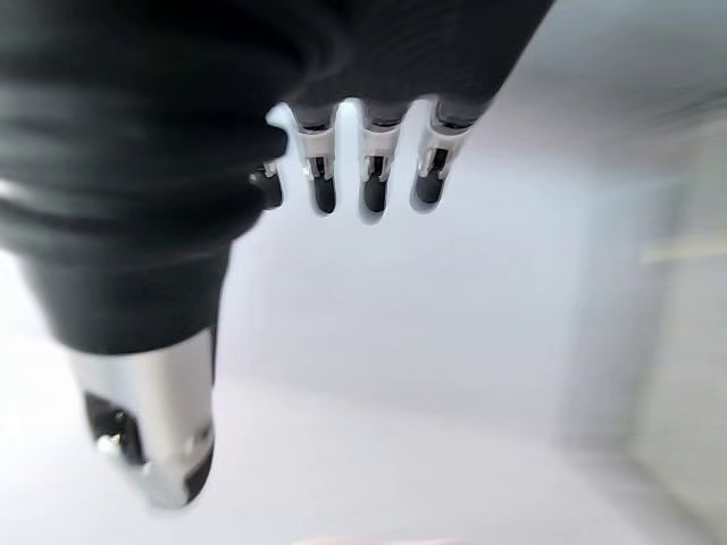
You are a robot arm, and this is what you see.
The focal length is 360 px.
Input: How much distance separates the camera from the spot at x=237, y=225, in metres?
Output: 0.062 m
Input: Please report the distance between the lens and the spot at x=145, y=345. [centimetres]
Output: 6.4 cm
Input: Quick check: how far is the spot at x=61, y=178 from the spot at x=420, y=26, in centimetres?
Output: 6.3 cm
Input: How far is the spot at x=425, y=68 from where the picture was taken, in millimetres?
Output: 76 mm
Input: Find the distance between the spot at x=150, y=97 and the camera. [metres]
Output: 0.044 m
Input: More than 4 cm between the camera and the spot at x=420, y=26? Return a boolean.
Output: True
